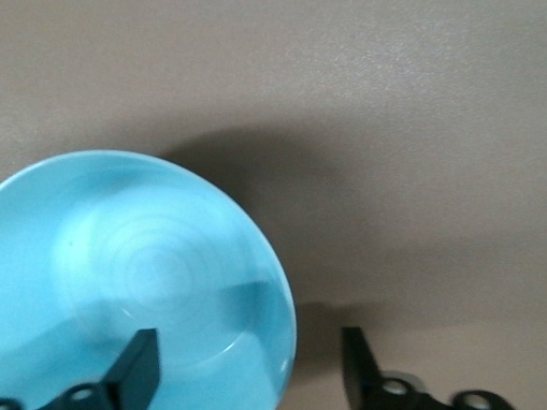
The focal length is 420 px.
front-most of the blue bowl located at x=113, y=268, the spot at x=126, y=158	the spot at x=126, y=158
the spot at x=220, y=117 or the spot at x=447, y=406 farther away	the spot at x=220, y=117
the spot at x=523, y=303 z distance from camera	6.9 in
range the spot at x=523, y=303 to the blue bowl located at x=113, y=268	7.0 in
